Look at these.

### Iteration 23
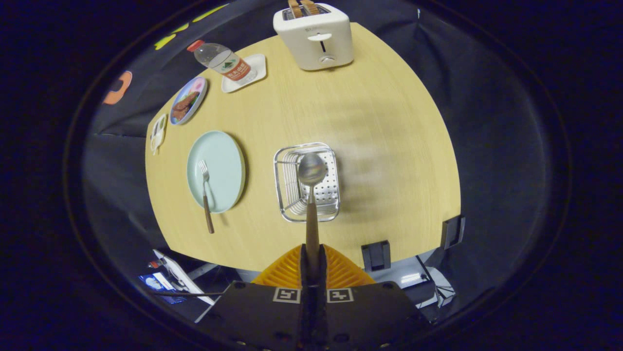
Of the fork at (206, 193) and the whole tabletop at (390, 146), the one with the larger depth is the fork.

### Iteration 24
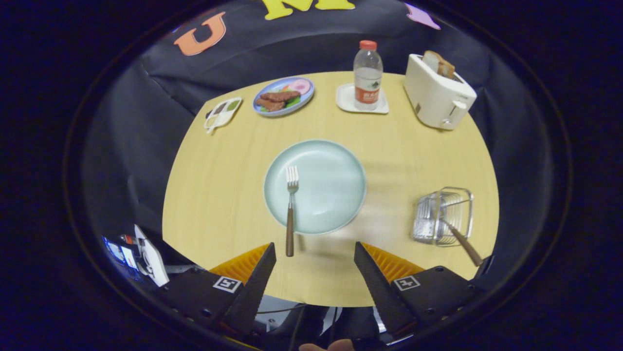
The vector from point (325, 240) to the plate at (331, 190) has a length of 4.5 inches.
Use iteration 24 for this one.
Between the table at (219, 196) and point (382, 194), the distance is 15.4 inches.

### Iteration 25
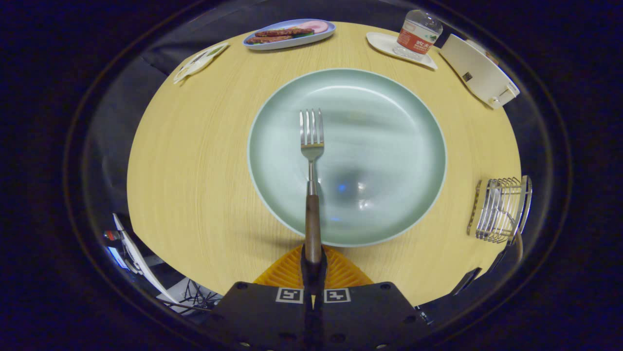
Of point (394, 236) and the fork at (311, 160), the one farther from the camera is the fork at (311, 160).
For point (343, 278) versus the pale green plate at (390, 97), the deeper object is the pale green plate at (390, 97).
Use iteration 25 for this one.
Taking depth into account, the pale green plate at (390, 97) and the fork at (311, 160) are 5.3 inches apart.
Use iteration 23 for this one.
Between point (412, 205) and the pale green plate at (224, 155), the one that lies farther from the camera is the pale green plate at (224, 155).
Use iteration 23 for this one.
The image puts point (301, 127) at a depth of 11.1 inches.
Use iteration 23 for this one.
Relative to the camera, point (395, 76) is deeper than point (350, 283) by 6.8 inches.
